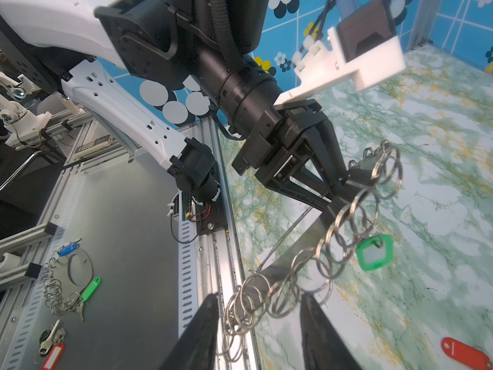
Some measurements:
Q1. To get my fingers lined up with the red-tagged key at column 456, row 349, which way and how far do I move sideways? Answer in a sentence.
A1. That's 260 mm right.

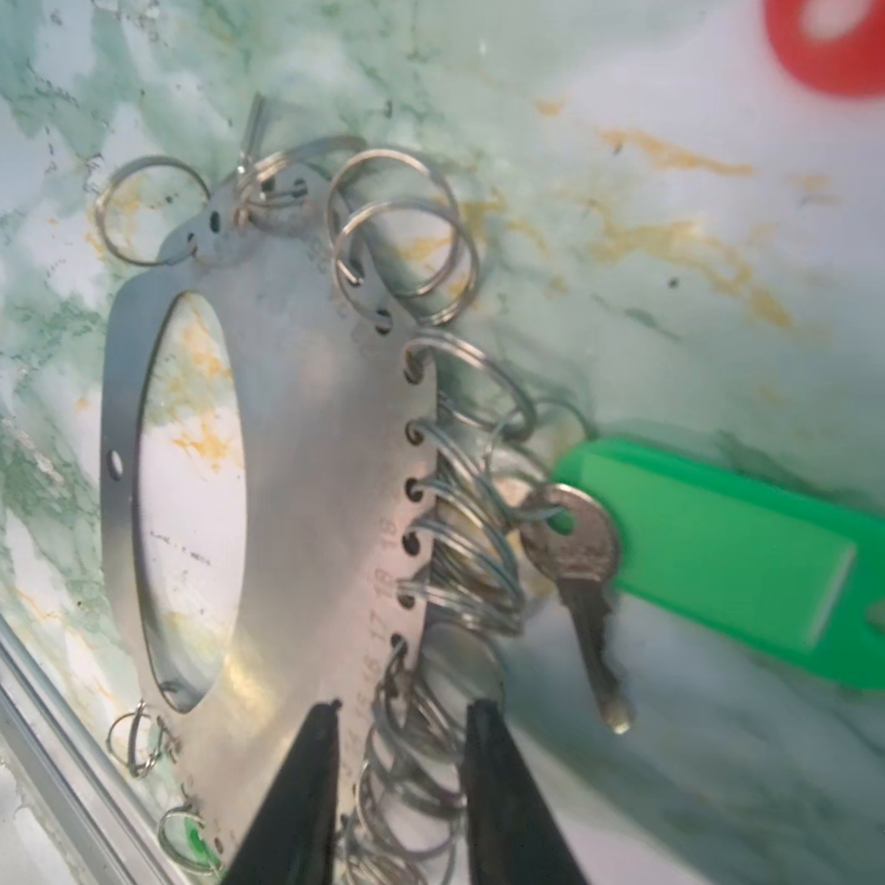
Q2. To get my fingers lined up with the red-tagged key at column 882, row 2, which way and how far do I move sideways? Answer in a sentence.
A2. That's 49 mm right.

